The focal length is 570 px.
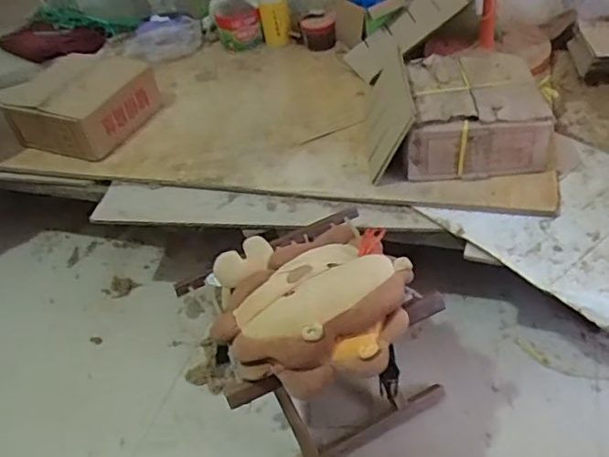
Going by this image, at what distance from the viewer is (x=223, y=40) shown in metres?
1.589

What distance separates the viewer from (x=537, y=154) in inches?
42.70

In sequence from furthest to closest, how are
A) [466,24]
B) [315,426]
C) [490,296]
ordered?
[466,24], [490,296], [315,426]

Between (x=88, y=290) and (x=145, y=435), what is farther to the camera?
(x=88, y=290)

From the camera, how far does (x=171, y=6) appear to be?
166.0cm

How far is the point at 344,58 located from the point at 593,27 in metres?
0.594

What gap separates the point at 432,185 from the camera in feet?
3.700

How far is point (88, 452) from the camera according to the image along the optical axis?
41.55 inches

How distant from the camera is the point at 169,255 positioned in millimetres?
1436

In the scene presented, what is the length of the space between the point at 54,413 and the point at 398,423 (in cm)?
68.2

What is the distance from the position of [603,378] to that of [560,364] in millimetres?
75

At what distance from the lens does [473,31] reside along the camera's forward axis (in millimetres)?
1368

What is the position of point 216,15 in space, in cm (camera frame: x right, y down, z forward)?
(-24.1, -58.2, 154.5)

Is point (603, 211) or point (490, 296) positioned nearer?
point (603, 211)

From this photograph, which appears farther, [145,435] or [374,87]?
[374,87]

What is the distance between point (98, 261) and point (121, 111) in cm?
37.8

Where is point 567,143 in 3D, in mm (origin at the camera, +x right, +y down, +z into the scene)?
(545, -175, 1175)

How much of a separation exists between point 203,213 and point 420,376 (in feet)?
1.767

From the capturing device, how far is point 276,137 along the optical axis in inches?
50.79

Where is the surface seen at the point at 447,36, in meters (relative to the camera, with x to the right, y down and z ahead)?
(0.341, -0.458, 1.350)

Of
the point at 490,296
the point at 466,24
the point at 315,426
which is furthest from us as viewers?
the point at 466,24

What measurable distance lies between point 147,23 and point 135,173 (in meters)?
0.555

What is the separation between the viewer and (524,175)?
110.6 cm
